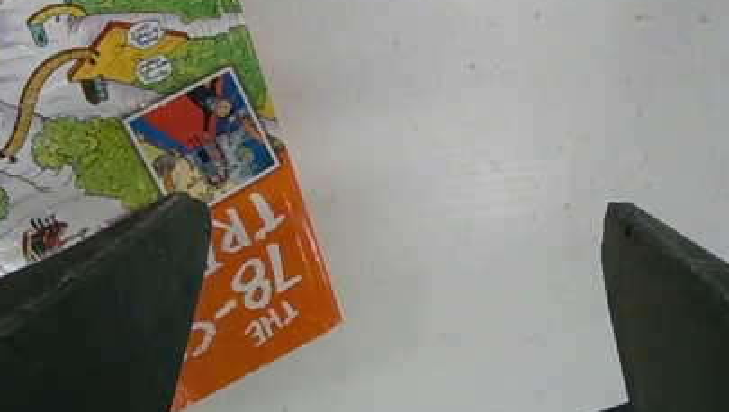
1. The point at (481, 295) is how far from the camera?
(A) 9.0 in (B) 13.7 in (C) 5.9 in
(B)
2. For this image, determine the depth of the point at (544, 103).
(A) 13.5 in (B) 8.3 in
(A)
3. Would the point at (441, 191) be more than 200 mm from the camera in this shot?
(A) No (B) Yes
(B)
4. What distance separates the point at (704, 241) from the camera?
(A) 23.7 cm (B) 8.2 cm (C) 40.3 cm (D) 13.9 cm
(C)
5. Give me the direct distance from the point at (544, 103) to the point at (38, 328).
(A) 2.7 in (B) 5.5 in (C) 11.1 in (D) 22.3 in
(C)
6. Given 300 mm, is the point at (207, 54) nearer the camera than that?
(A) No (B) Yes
(B)
